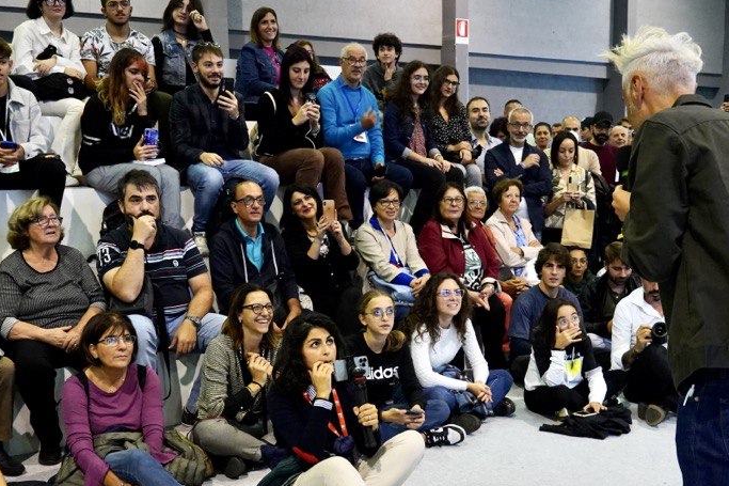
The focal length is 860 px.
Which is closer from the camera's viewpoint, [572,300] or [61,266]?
[61,266]

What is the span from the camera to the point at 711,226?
1836mm

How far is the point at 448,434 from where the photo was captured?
168 inches

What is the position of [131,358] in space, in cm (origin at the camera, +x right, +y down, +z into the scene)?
(-96, 48, 353)

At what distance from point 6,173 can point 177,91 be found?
60.4 inches

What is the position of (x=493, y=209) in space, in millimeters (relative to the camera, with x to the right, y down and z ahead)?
(950, -236, 6319)

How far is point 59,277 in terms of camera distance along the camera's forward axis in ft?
13.7

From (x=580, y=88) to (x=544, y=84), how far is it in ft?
2.46

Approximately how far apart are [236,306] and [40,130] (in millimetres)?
1745

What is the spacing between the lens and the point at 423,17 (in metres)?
11.2

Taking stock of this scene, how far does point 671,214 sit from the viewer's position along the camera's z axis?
1859mm

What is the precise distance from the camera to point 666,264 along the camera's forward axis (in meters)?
1.88

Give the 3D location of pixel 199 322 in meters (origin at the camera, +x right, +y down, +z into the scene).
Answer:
(-0.86, 0.42, 4.51)

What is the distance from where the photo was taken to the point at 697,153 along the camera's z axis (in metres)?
1.84

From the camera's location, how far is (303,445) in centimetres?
315

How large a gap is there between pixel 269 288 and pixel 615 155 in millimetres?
4163

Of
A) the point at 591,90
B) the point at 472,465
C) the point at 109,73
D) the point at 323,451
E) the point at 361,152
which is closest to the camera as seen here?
the point at 323,451

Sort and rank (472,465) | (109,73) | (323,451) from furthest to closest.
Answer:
(109,73), (472,465), (323,451)

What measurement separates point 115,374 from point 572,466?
209cm

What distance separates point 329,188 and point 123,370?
248 centimetres

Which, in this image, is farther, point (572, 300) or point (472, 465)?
point (572, 300)

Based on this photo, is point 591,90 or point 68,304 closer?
point 68,304

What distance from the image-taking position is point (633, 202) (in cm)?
192
